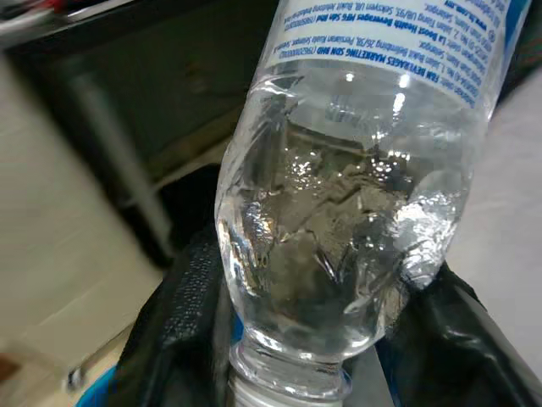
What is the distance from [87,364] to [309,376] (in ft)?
3.10

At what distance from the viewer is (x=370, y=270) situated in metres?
0.07

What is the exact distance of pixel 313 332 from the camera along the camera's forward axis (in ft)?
0.23

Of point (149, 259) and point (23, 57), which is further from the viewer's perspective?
point (149, 259)

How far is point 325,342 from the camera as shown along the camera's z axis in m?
0.07

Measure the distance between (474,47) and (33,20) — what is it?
1.818 ft

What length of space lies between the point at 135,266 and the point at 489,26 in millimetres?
834

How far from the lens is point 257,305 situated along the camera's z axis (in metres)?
0.07

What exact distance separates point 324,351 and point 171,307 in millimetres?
33

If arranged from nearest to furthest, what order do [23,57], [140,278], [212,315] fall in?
[212,315]
[23,57]
[140,278]

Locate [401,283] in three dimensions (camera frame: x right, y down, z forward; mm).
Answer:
(24, 15, 65)

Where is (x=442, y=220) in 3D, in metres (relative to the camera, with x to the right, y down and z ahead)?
(0.033, 0.003, 0.066)

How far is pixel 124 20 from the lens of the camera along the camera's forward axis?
47.2 centimetres

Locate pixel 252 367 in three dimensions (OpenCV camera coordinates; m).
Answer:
(-0.004, 0.035, 0.073)

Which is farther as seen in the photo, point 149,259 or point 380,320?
point 149,259

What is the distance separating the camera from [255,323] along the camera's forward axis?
2.81 inches

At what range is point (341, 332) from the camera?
71 mm

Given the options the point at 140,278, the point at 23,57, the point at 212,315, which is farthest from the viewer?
the point at 140,278

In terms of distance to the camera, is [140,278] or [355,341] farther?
[140,278]

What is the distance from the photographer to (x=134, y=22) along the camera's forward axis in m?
0.48

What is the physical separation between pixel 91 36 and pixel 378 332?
0.53 metres

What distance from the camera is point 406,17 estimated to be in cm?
6.3
